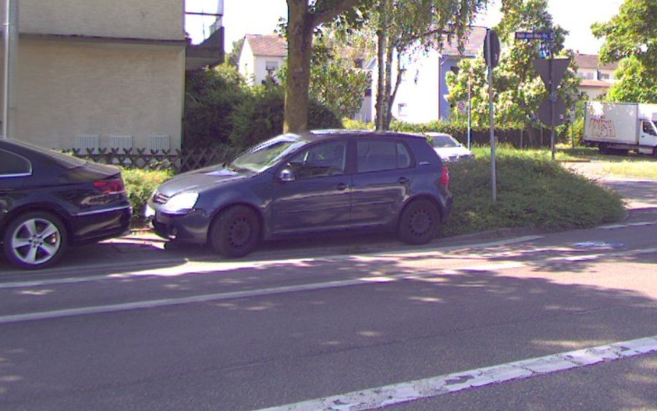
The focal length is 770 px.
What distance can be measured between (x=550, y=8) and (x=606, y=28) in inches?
736

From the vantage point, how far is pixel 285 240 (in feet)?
33.7

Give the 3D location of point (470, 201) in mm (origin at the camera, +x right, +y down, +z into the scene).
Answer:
(2228, -60, 11917)

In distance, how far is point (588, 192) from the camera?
13175 mm

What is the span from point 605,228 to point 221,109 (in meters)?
10.3

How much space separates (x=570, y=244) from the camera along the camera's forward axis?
9.52 metres

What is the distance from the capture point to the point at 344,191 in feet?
32.6

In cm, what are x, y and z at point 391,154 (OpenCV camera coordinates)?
(87, -67, 1046)

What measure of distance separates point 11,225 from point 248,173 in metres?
2.63

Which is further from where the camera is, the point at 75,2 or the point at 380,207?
the point at 75,2

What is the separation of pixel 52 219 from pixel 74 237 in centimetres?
32

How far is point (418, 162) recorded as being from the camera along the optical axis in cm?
1057

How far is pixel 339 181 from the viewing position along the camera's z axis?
9.99m

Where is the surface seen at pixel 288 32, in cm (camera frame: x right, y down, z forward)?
(-67, -282, 1292)

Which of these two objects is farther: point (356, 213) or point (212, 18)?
point (212, 18)

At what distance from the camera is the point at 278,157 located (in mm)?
9731

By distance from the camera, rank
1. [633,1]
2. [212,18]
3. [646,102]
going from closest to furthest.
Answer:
[212,18], [633,1], [646,102]

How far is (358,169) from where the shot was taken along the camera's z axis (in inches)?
400

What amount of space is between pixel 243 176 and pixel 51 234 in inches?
86.7

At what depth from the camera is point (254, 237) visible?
34.2 ft

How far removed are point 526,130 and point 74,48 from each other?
112 feet

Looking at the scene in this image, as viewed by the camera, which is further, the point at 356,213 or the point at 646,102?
the point at 646,102

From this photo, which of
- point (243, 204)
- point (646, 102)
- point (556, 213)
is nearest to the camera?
point (243, 204)
